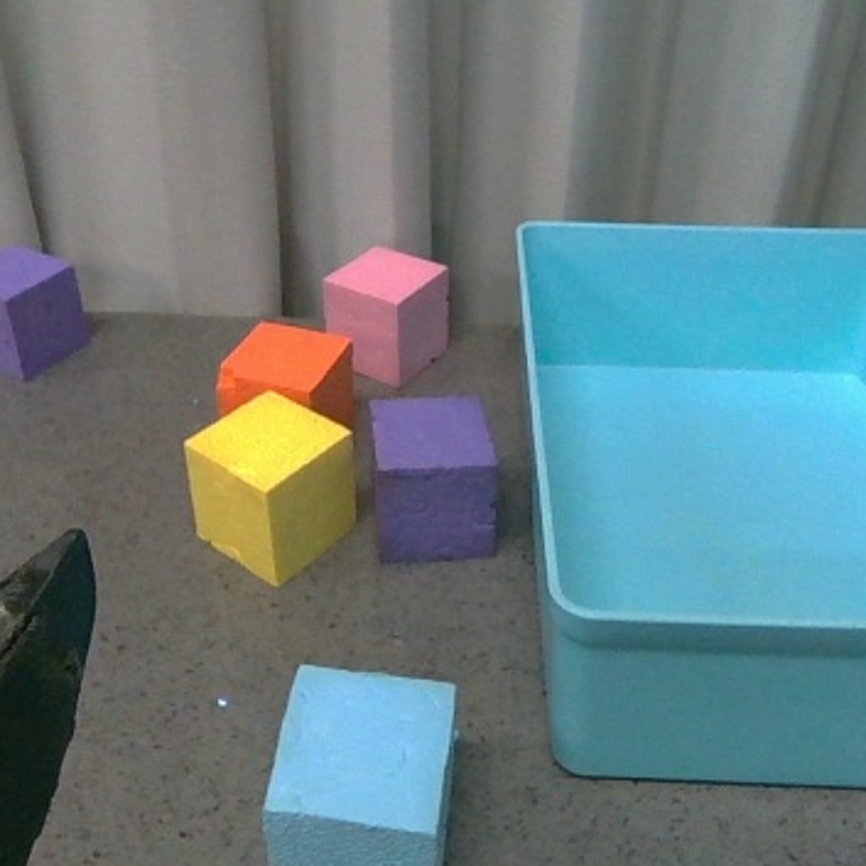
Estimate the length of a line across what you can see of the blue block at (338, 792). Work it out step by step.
Actual span ≈ 5.8 cm
Edges: (271, 786), (447, 803)
Apparent span = sqrt((447 - 271)^2 + (803 - 786)^2) = 177 px
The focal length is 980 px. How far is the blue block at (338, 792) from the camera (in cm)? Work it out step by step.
Distance = focal length * actual span / apparent span = 980 * 5.8 / 177 = 32.1 cm
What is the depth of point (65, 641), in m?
0.093
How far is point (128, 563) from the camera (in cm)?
49.2
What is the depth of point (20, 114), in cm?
67.0
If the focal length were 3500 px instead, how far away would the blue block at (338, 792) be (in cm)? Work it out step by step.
Distance = focal length * actual span / apparent span = 3500 * 5.8 / 177 = 114.7 cm
